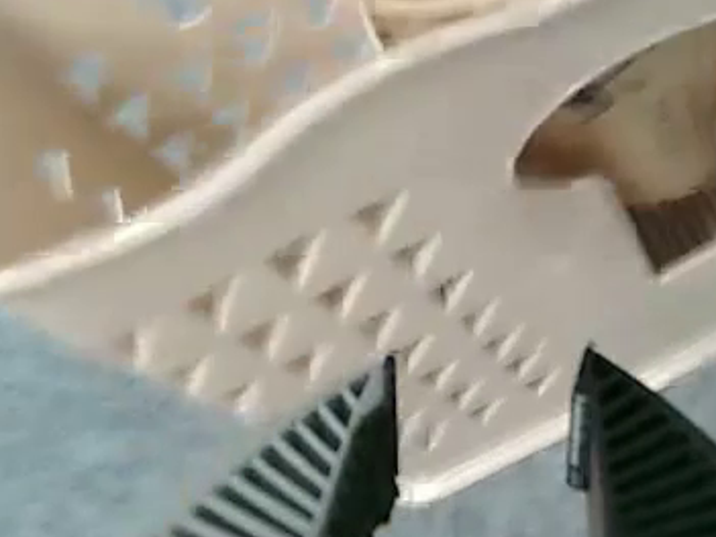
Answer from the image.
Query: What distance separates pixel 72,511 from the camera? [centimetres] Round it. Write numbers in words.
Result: thirty-two centimetres
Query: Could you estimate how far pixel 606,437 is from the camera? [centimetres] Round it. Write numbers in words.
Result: eleven centimetres
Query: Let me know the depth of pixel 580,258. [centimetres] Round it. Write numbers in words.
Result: eighteen centimetres
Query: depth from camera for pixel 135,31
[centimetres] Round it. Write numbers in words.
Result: twenty centimetres
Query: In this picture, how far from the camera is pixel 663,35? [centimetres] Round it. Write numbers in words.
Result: thirteen centimetres
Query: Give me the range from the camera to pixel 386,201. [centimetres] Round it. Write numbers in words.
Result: fourteen centimetres
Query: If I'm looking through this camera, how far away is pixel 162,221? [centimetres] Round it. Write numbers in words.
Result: thirteen centimetres
